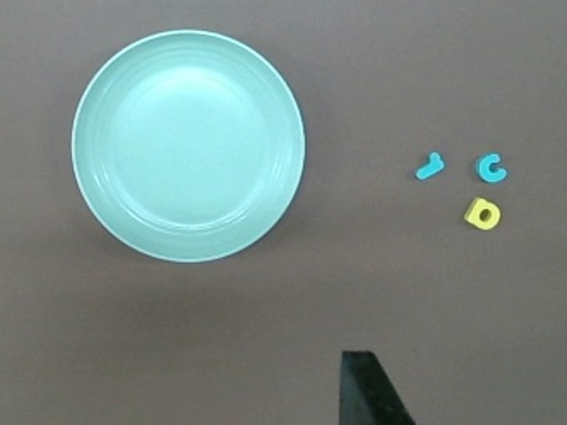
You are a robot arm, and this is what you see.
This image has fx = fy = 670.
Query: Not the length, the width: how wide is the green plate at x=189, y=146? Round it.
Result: ~8 in.
